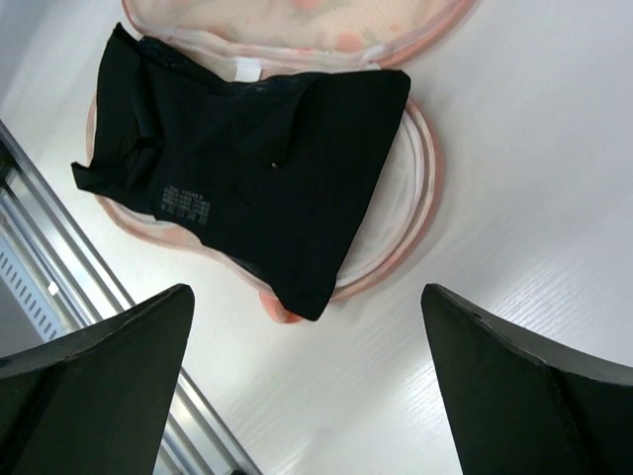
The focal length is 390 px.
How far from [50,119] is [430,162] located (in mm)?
398

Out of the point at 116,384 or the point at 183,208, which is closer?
the point at 116,384

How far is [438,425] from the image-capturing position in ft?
0.90

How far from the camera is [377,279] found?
0.28 m

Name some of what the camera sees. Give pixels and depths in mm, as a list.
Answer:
- small white label (247, 71): 293 mm

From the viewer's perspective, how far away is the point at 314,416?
0.31 metres

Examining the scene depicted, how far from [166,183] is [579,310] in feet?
0.96

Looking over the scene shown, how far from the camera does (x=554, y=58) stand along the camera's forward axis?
23.5 cm

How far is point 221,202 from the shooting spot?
0.27 metres

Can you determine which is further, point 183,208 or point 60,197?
point 60,197

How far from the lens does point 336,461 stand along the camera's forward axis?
305 millimetres

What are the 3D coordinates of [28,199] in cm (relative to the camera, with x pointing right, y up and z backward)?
(-32.3, 4.2, -42.3)

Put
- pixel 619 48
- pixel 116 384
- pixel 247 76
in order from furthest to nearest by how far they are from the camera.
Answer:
pixel 247 76
pixel 619 48
pixel 116 384

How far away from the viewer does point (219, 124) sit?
27.2 cm

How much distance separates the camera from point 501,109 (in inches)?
9.72

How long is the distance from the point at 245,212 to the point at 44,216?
0.29 m

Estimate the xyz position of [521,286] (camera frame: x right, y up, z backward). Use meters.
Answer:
(0.134, -0.032, -0.249)

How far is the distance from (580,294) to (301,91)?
221 millimetres
